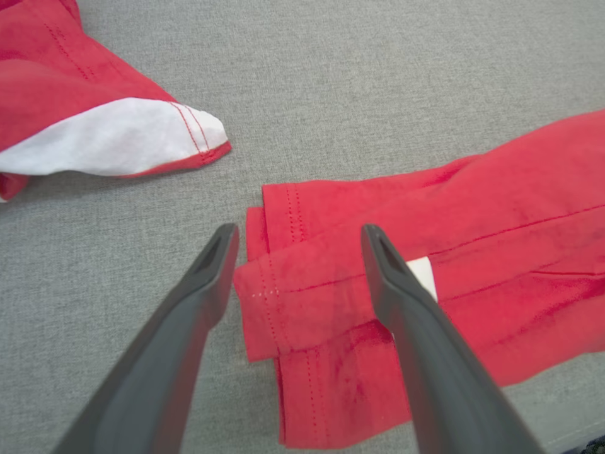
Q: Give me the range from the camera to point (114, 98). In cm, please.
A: It's 14.1 centimetres away.
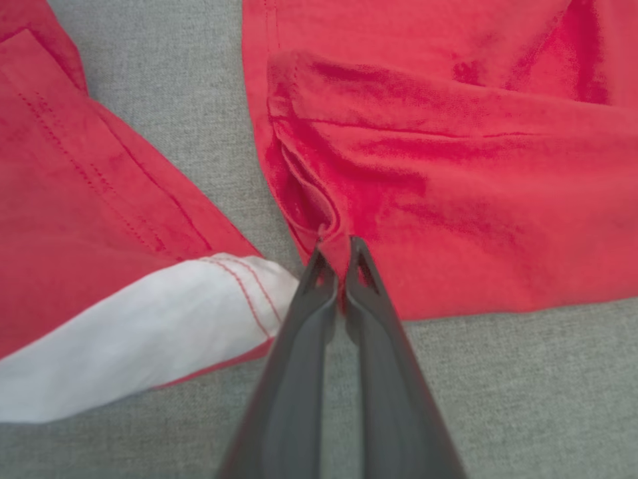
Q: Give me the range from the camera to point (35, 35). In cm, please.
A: It's 11.9 centimetres away.
